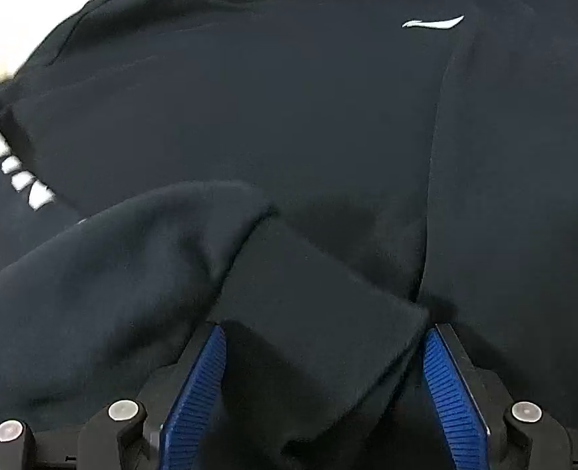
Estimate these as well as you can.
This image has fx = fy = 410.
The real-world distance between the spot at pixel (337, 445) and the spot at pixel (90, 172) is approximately 17.0 centimeters.
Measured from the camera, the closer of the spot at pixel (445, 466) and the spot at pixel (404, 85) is the spot at pixel (445, 466).
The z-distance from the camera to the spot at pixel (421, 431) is 10.0 centimeters.
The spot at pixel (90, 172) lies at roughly 18.9 centimeters from the camera.
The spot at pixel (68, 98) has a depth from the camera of 24.6 centimeters.
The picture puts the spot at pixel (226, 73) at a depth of 21.2 centimeters.
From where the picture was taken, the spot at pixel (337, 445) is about 9.8 centimeters away.
